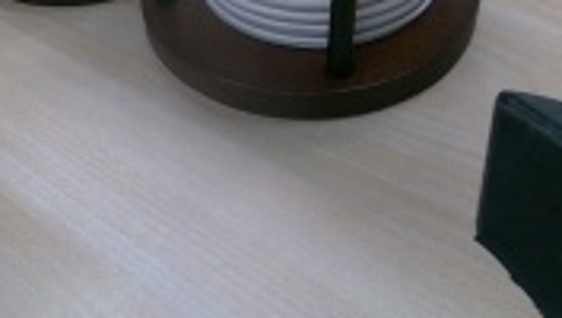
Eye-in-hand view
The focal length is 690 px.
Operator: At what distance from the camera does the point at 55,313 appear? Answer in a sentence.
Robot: The distance between the lens and the point at 55,313 is 165 mm.
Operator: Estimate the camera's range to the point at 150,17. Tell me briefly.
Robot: The camera depth at the point at 150,17 is 217 mm.
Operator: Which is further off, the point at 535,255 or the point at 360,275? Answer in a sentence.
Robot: Between the point at 535,255 and the point at 360,275, the greater distance from the camera belongs to the point at 360,275.
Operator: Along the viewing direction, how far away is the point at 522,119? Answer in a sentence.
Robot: The photo places the point at 522,119 at a depth of 90 mm.
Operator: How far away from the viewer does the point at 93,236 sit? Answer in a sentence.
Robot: The point at 93,236 has a depth from the camera of 178 mm.
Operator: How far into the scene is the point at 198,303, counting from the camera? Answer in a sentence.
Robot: The distance between the lens and the point at 198,303 is 167 mm.
